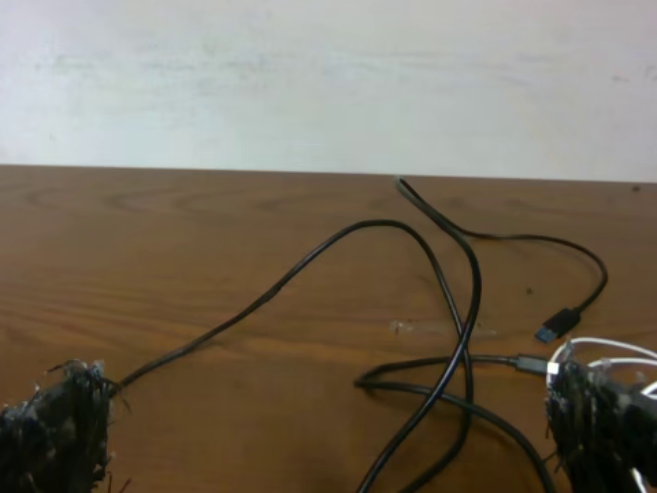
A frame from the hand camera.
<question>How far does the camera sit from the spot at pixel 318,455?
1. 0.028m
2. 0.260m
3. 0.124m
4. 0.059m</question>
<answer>2</answer>
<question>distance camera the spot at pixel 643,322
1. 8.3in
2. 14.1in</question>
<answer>2</answer>
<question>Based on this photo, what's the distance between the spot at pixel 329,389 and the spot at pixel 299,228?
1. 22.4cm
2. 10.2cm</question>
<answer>1</answer>
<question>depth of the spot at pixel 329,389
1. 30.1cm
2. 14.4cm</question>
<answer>1</answer>
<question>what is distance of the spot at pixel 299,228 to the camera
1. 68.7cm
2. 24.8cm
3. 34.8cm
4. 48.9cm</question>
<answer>4</answer>
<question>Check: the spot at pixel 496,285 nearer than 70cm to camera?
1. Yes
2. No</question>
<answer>1</answer>
